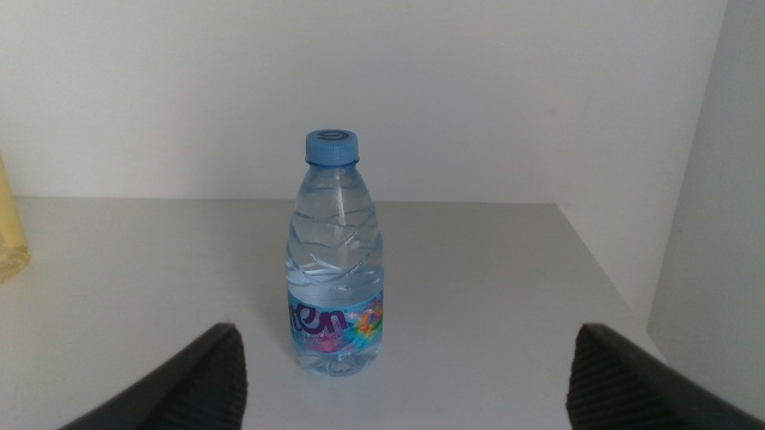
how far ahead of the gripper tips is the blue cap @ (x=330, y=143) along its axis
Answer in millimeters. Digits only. 214
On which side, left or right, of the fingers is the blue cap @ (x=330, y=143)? left
